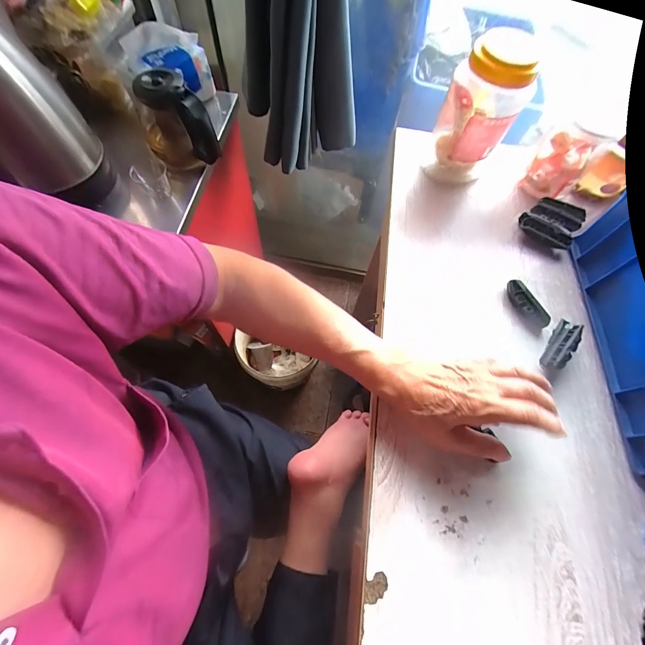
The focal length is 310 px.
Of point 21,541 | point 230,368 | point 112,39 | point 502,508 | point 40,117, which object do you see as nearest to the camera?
point 21,541

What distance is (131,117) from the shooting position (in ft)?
2.15

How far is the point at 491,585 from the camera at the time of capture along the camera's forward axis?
29.4 cm

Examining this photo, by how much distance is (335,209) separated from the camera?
1.31 m

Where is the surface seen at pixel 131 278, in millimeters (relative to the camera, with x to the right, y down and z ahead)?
(-148, -34, 240)

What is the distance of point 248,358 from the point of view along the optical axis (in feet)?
3.56

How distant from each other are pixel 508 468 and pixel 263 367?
2.761 feet

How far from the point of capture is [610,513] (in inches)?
12.82

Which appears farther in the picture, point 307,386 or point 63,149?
point 307,386

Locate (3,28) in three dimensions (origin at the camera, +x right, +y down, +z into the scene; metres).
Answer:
(-0.394, -0.364, 0.386)

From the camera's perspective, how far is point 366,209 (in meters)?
1.30

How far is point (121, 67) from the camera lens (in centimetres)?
58.9

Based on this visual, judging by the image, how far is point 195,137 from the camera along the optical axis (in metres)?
0.55

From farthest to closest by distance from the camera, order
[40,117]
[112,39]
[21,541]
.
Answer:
[112,39], [40,117], [21,541]

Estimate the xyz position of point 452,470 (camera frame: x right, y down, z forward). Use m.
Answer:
(0.139, 0.158, 0.334)

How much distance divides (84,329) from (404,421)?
0.943 feet

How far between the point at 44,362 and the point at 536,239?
580 mm

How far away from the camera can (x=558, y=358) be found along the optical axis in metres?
0.36

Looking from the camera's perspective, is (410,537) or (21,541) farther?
(410,537)

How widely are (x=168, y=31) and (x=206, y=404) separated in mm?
700

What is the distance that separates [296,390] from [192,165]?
0.80 m

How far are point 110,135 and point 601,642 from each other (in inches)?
39.99

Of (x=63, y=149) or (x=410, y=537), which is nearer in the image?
(x=410, y=537)
